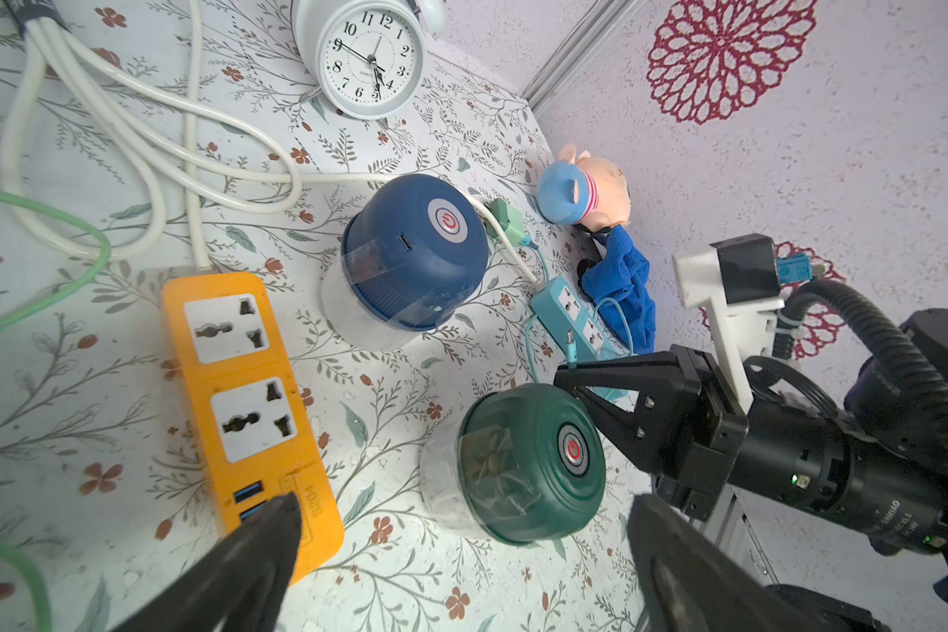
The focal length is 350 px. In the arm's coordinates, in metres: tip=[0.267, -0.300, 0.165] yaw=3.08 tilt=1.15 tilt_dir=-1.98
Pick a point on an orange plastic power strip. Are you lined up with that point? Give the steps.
Orange plastic power strip: at (264, 462)
Spot straight below the gripper: (320, 530)
Gap right in the picture ~ -0.034 m
Gap up in the picture ~ 0.027 m
Picture right, in the arm's axes = (cos(yaw), sin(yaw)) = (cos(3.08), sin(3.08)) = (-0.998, 0.062)
Picture up, in the arm's axes = (-sin(yaw), cos(yaw)) = (-0.062, -0.998)
Move = gap right * picture right + gap up * picture up = -0.034 * (-0.998, 0.062) + 0.027 * (-0.062, -0.998) = (0.032, -0.029) m
Goal = tip + move = (0.267, -0.300) + (0.032, -0.029) = (0.299, -0.329) m
Distance to move = sqrt(0.032**2 + (-0.029)**2) = 0.043 m
Lined up (within 0.02 m)? 0.043 >= 0.02, so no
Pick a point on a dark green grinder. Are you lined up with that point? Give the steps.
Dark green grinder: at (513, 468)
Spot straight below the gripper: (320, 530)
Gap right in the picture ~ 0.075 m
Gap up in the picture ~ 0.027 m
Picture right, in the arm's axes = (cos(yaw), sin(yaw)) = (cos(3.08), sin(3.08)) = (-0.998, 0.062)
Picture up, in the arm's axes = (-sin(yaw), cos(yaw)) = (-0.062, -0.998)
Move = gap right * picture right + gap up * picture up = 0.075 * (-0.998, 0.062) + 0.027 * (-0.062, -0.998) = (-0.077, -0.022) m
Goal = tip + move = (0.267, -0.300) + (-0.077, -0.022) = (0.190, -0.322) m
Distance to move = sqrt((-0.077)**2 + (-0.022)**2) = 0.080 m
Lined up (within 0.02 m)? 0.080 >= 0.02, so no
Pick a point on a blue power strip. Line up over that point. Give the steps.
Blue power strip: at (559, 308)
Spot straight below the gripper: (320, 530)
Gap right in the picture ~ 0.219 m
Gap up in the picture ~ 0.211 m
Picture right, in the arm's axes = (cos(yaw), sin(yaw)) = (cos(3.08), sin(3.08)) = (-0.998, 0.062)
Picture up, in the arm's axes = (-sin(yaw), cos(yaw)) = (-0.062, -0.998)
Move = gap right * picture right + gap up * picture up = 0.219 * (-0.998, 0.062) + 0.211 * (-0.062, -0.998) = (-0.232, -0.197) m
Goal = tip + move = (0.267, -0.300) + (-0.232, -0.197) = (0.035, -0.497) m
Distance to move = sqrt((-0.232)**2 + (-0.197)**2) = 0.304 m
Already lined up (within 0.02 m)? 0.304 >= 0.02, so no
